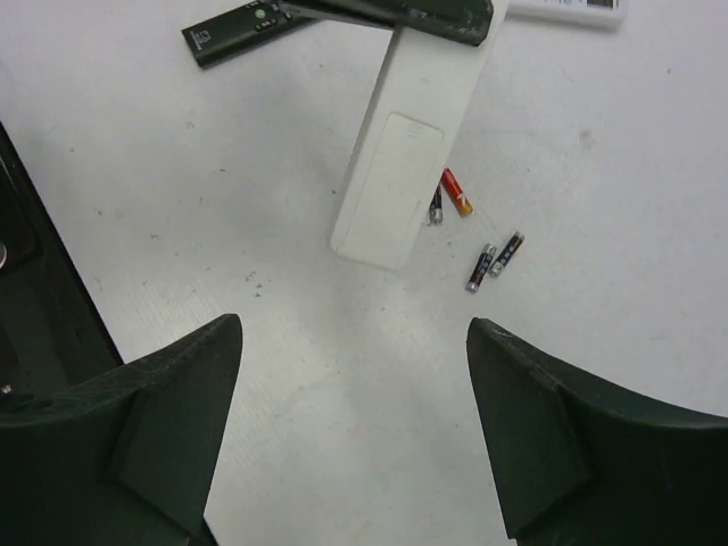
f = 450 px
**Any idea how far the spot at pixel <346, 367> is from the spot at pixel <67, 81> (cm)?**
roughly 35.7 centimetres

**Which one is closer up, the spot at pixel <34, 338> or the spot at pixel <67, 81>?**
the spot at pixel <34, 338>

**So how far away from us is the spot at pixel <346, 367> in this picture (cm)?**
roughly 35.1 centimetres

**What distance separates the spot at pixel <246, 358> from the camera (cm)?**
roughly 35.0 centimetres

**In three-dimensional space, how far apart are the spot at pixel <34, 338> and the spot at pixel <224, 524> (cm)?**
roughly 20.6 centimetres

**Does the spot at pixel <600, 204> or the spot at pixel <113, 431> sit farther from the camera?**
the spot at pixel <600, 204>

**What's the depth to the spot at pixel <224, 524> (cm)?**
roughly 32.3 centimetres

